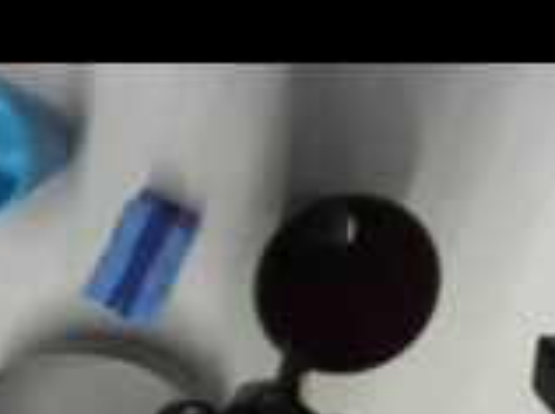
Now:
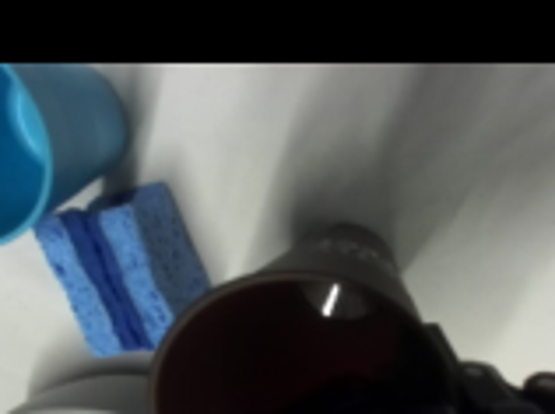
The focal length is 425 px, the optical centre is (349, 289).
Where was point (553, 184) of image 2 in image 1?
[389, 149]
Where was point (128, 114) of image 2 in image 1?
[66, 128]
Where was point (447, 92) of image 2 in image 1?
[304, 92]
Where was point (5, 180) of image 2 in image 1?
out of view
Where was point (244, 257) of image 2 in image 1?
hidden
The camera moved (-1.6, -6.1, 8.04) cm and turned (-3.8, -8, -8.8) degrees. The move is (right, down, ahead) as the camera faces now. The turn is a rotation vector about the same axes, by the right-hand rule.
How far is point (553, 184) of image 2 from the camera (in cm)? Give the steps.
In image 1: (389, 149)
Lens distortion: small
With the camera's turn undone = (389, 149) rotated by (3.8, 8, 8.8) degrees = (476, 126)
Parallax in x = 476 - 553 = -77 px
Pixels from centre = 476 - 349 = 127 px
Depth = (focal length * move right - pixels from centre * move ahead) / parallax = (425 * (-1.6) - 127 * 8.04) / (-77) = (-680 - 1021.08) / (-77) = -1701.08 / (-77) = 22.1 cm
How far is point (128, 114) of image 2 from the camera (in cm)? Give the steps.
In image 1: (66, 128)
Lens distortion: small
With the camera's turn undone = (66, 128) rotated by (3.8, 8, 8.8) degrees = (166, 73)
Parallax in y = 73 - 114 = -41 px
Pixels from centre = 73 - 289 = -216 px
Depth = (focal length * move down - pixels from centre * move ahead) / parallax = (425 * (-6.1) - (-216) * 8.04) / (-41) = (-2592.5 - (-1736.64)) / (-41) = -855.86 / (-41) = 20.9 cm
